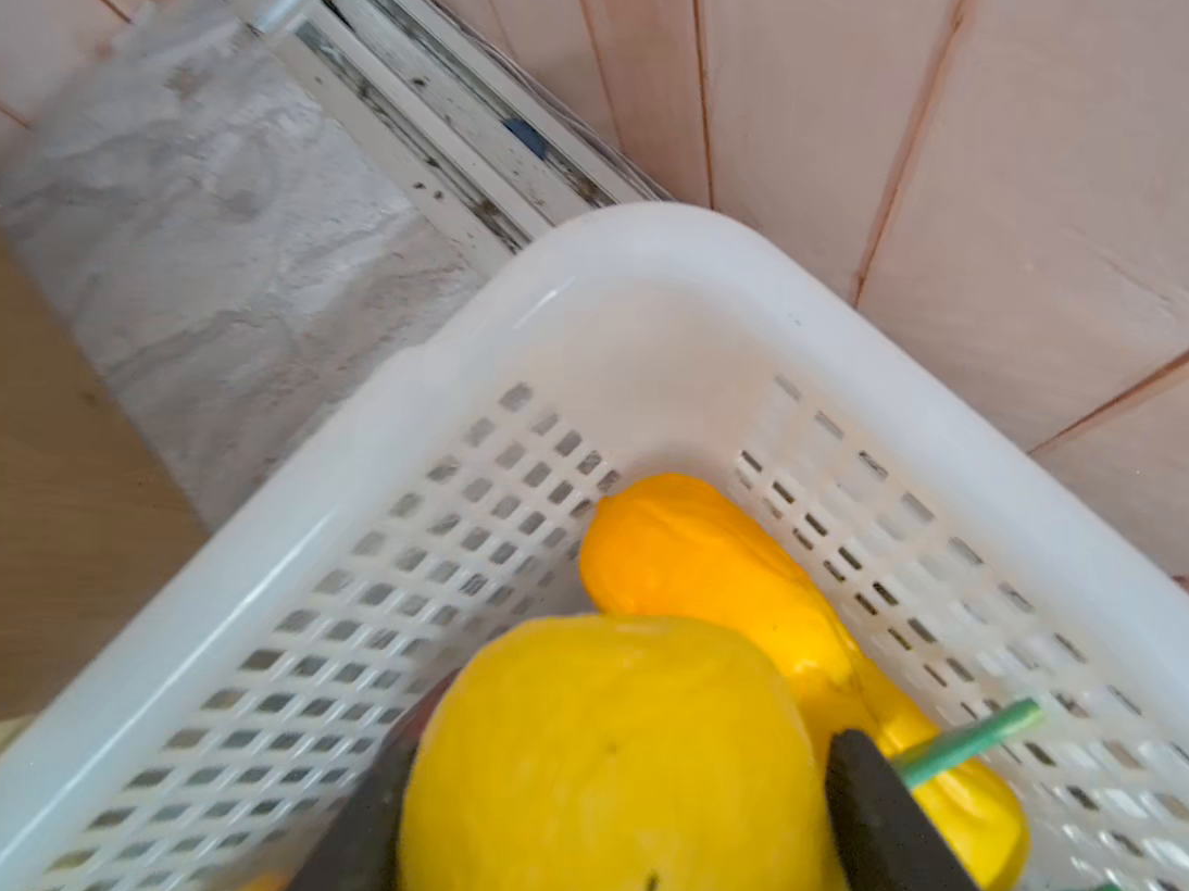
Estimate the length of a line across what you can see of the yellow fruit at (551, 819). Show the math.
Physical size: about 4.4 cm
Endpoints: (402, 819), (827, 819)
Apparent size = 827 - 402 = 425 px
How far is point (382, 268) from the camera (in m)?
0.272
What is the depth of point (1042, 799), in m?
0.160
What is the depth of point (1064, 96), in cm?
12.4
